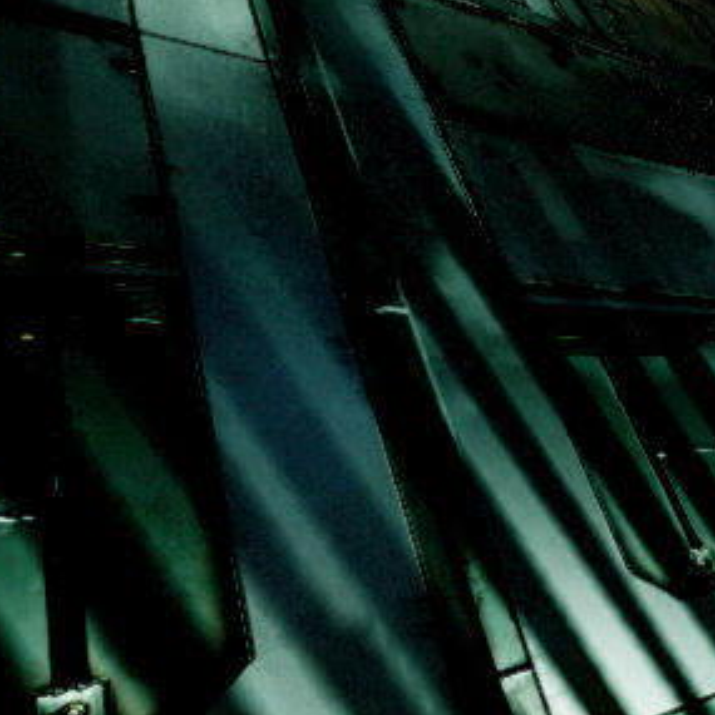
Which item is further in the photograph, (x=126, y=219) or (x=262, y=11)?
(x=262, y=11)

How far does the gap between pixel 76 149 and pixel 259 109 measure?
0.54m

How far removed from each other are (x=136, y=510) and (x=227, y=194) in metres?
0.77

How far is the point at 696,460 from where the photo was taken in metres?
2.14

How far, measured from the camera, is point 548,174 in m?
2.55

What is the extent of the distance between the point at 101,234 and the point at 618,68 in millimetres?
2645

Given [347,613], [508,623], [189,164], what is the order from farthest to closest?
[189,164] → [508,623] → [347,613]

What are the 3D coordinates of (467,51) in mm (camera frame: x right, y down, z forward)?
(398, -1105, 2751)

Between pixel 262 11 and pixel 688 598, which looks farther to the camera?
pixel 262 11

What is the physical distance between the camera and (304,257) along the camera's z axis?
1.83 metres

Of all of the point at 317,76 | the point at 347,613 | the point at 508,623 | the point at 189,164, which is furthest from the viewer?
the point at 317,76

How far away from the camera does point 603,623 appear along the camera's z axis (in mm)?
1698

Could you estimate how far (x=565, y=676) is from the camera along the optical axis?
159 cm

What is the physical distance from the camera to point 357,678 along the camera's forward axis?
1390 millimetres

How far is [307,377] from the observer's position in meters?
1.66

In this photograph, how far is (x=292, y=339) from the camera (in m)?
1.69

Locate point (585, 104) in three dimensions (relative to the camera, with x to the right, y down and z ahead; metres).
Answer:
(0.90, -1.00, 3.00)

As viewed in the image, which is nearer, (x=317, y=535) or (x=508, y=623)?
(x=317, y=535)

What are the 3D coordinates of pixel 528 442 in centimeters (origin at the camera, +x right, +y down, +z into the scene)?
(40, 19, 187)

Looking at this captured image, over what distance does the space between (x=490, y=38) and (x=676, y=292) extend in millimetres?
1183

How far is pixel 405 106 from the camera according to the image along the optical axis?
93.5 inches

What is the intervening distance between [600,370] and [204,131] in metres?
1.20

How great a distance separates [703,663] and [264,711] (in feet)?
3.31
